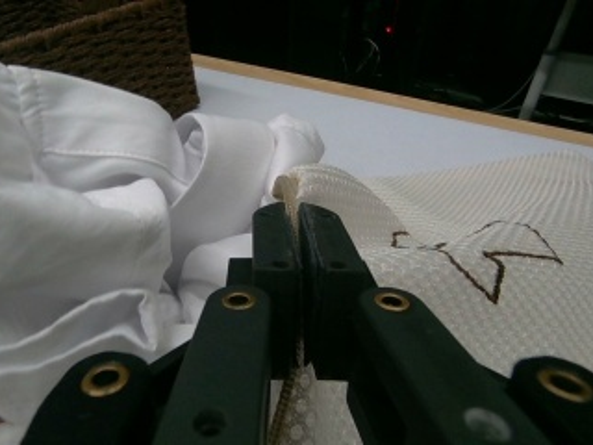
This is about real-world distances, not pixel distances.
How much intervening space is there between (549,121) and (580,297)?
1.511m

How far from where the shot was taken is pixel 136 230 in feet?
0.445

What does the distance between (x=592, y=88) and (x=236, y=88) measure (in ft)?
4.449

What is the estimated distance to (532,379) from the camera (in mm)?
58

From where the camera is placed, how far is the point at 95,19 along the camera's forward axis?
32.6cm

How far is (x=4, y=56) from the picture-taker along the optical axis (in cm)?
27.8

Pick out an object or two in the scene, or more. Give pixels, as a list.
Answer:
- small dark outline drawing (497, 253)

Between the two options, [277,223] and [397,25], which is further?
[397,25]

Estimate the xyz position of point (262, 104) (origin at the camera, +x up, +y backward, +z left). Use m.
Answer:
(0.137, -0.465, 0.041)

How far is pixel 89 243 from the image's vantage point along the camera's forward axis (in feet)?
0.406

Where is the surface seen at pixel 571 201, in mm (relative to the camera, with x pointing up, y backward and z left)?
(14, -286, -182)

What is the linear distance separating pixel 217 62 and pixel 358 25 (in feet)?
4.435

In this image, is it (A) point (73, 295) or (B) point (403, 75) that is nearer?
(A) point (73, 295)

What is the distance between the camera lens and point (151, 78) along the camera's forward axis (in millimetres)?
395

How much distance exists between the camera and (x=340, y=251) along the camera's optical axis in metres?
0.085

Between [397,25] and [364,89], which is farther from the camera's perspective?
[397,25]

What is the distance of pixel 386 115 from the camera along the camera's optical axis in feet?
1.432
